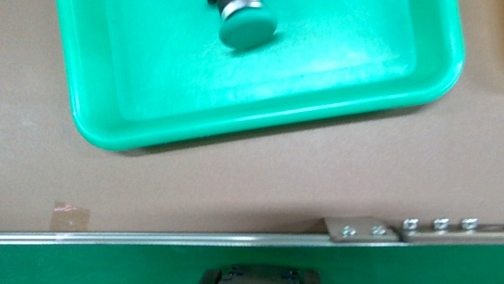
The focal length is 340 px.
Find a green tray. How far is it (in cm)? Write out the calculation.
Location: (354, 85)
Opposite edges: (63, 51), (464, 51)
Size in the image = 464 - 63 = 401 px
Actual size ≈ 25.6 cm
Distance from the camera = focal length · actual size / size in the image = 340 · 25.6 / 401 = 21.7 cm
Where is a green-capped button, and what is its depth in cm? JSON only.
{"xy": [235, 5], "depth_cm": 20.8}
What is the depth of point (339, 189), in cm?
23.4
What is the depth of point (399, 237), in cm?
16.9
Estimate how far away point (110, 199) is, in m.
0.25
